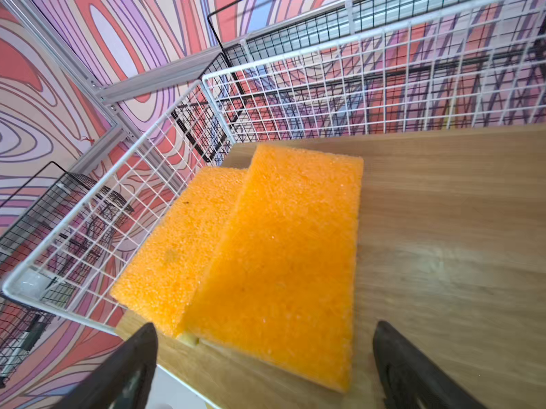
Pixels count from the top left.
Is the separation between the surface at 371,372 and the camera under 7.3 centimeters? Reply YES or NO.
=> NO
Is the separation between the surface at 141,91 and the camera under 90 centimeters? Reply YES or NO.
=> YES
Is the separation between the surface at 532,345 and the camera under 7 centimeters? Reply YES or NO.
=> NO
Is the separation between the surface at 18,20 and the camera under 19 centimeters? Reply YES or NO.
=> NO
